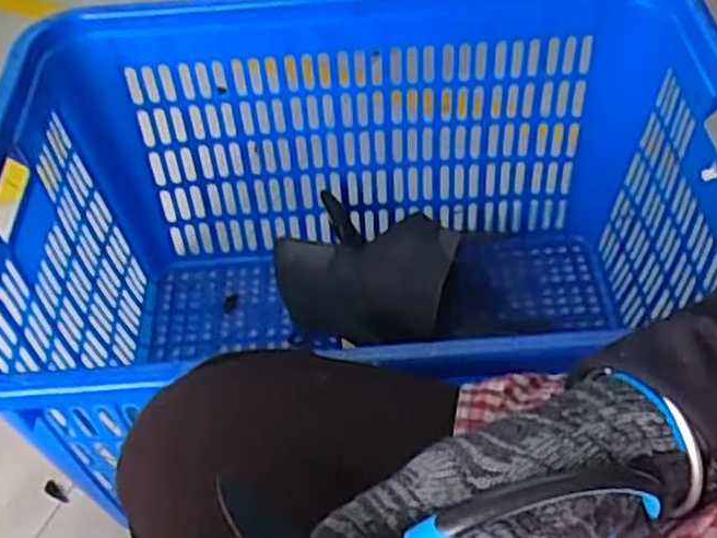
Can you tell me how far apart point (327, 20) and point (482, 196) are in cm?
33.4

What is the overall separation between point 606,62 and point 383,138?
11.37 inches

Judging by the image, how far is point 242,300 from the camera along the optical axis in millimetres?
1108

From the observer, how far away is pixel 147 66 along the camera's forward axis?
0.94 meters

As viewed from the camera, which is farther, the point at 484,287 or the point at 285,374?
the point at 484,287

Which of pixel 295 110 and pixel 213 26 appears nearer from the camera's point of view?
pixel 213 26

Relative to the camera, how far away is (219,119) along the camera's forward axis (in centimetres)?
101.4

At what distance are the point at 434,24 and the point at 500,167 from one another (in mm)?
235

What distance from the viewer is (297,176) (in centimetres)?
108.0

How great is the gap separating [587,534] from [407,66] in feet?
2.59

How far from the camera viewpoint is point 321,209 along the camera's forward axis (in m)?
1.11

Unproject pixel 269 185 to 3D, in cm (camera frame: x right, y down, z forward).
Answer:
(-12.0, -11.3, 109.1)

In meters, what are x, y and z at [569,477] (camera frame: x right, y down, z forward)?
(0.068, 0.067, 0.260)

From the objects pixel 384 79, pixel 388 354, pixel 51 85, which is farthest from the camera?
pixel 384 79

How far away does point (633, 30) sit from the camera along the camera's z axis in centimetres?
92.4

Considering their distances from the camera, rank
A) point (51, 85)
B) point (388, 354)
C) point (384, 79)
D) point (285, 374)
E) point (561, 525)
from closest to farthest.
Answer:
point (561, 525)
point (285, 374)
point (388, 354)
point (51, 85)
point (384, 79)

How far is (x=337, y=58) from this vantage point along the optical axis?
96.1 centimetres

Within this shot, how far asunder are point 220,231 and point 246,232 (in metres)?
0.04

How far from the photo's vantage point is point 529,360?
57.6 centimetres

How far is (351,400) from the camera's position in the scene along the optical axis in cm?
46.6

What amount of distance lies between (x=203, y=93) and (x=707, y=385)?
79.9cm

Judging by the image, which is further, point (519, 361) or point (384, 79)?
point (384, 79)

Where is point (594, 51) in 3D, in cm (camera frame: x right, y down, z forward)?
(27.9, -25.7, 95.3)
